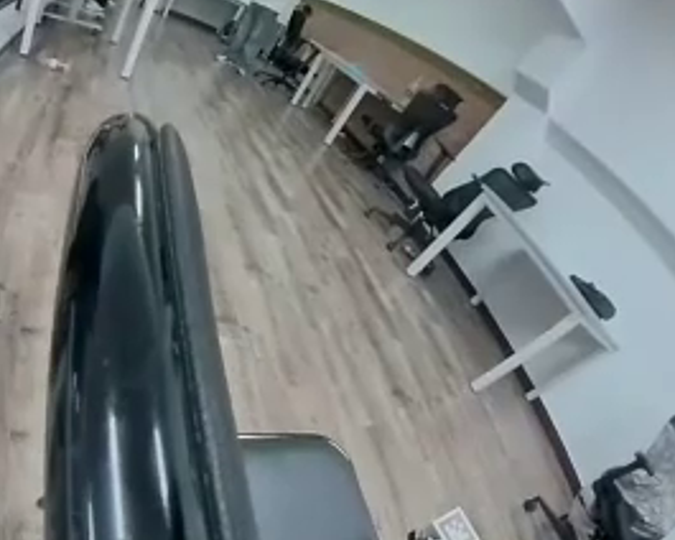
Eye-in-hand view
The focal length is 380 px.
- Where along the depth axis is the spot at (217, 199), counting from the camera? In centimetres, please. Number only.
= 187.3
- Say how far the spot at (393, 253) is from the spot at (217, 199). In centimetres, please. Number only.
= 137.8
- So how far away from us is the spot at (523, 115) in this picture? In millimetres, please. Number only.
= 3388
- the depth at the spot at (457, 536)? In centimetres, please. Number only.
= 52.2
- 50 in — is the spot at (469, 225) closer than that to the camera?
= no
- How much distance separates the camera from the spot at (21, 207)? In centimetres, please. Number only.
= 105.1
